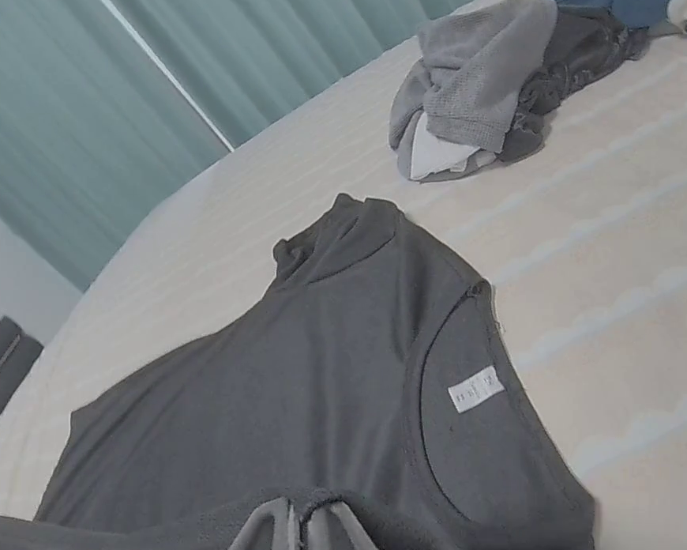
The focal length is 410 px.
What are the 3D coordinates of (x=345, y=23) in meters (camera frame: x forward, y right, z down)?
(1.429, 0.028, -0.957)

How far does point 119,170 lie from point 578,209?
2123 mm

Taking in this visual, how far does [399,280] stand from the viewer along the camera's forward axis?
344 mm

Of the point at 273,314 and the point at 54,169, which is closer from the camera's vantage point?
the point at 273,314

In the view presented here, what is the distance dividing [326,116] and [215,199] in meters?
0.365

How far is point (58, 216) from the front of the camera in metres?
2.077

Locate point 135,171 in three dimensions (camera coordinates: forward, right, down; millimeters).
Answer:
(1886, -1047, -539)

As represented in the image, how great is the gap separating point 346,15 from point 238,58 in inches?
18.40

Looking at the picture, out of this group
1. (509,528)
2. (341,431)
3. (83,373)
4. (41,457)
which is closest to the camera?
(509,528)

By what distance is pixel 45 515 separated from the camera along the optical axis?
38.3 cm

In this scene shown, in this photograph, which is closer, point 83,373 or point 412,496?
point 412,496

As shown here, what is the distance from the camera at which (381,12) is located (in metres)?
1.395

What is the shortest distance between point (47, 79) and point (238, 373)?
2.028 meters

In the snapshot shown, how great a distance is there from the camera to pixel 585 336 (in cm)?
22.9

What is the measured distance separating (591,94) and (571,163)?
137 millimetres

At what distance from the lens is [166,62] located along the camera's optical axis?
153.3 centimetres

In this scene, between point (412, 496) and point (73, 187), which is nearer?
point (412, 496)

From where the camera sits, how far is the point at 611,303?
0.763 ft

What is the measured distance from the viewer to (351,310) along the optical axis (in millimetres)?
364

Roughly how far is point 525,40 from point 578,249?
251 millimetres

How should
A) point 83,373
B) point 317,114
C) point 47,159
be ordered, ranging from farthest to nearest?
1. point 47,159
2. point 317,114
3. point 83,373

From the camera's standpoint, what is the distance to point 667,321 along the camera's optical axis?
202 millimetres

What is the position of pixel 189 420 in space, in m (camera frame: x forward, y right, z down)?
(0.382, -0.155, 0.149)
